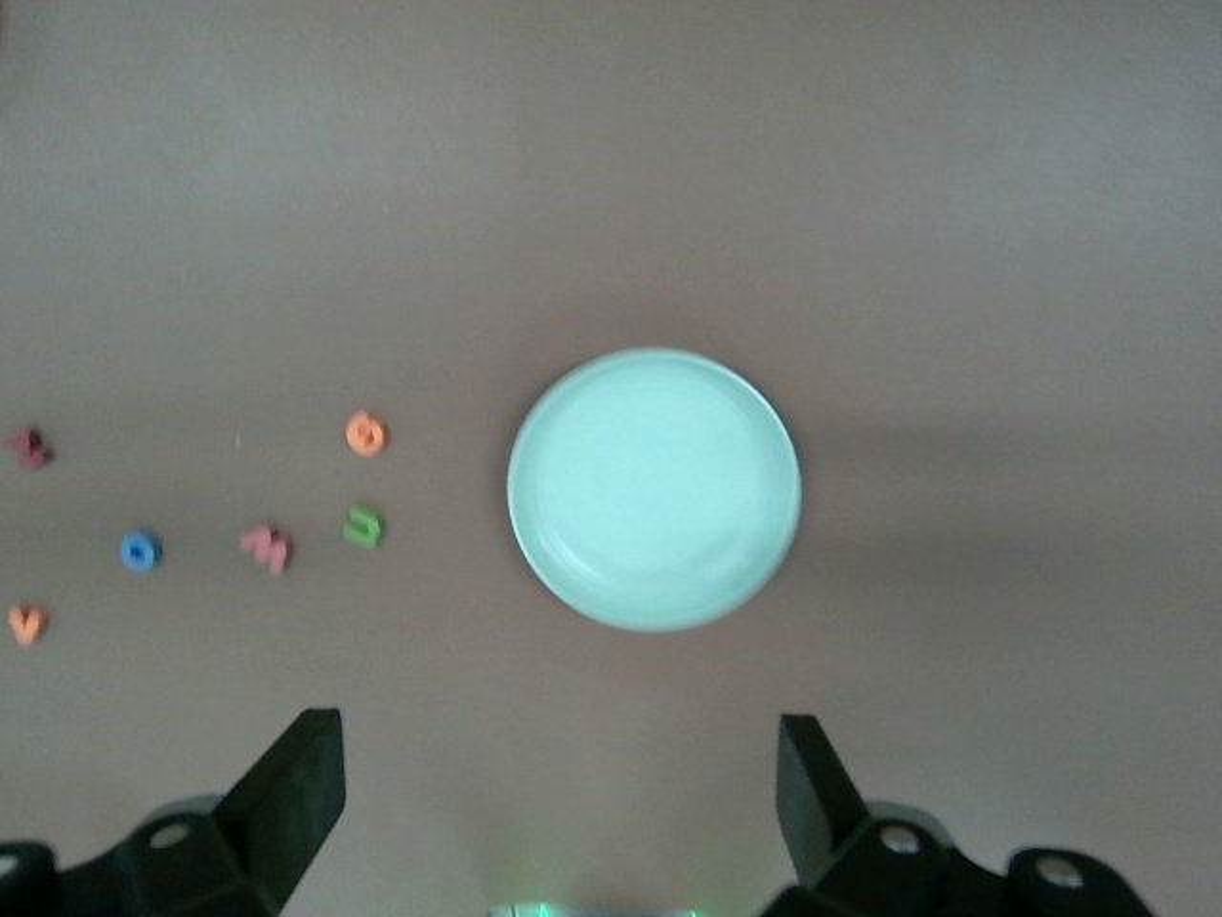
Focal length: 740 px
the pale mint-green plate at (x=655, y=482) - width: 200 millimetres
